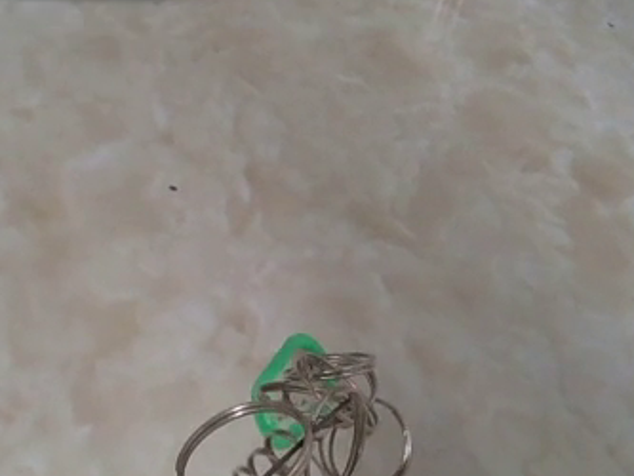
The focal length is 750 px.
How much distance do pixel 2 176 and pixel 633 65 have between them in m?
0.416

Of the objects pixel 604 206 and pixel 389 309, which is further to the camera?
pixel 604 206

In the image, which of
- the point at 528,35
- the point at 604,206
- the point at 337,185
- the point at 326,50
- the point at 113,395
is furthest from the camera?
the point at 528,35

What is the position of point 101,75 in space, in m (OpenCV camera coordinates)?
(-0.124, -0.093, 0.430)

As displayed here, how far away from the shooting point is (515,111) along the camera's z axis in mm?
479

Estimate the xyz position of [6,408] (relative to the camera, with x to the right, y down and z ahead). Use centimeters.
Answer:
(-12.8, 7.0, 29.6)

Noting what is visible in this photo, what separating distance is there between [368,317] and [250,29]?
219mm

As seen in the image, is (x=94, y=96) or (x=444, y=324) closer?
(x=444, y=324)

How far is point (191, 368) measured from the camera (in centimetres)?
32.4

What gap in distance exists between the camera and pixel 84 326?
1.071 ft

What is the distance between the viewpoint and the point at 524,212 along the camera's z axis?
0.424 meters

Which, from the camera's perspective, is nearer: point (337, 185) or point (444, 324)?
point (444, 324)

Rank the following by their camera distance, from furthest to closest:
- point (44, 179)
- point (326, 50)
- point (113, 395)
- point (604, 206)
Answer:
point (326, 50) > point (604, 206) > point (44, 179) > point (113, 395)

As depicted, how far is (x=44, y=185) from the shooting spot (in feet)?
1.222

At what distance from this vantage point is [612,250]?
418 mm

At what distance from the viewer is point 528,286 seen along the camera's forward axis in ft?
1.284

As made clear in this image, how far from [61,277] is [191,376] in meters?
0.079

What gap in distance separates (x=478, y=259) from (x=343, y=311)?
0.084 m

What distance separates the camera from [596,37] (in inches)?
21.54

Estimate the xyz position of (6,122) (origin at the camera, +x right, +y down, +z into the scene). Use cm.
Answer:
(-16.6, -6.1, 39.4)

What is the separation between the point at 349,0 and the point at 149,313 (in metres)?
0.284

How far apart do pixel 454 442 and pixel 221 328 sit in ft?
0.378

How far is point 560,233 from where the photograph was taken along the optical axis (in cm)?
41.9
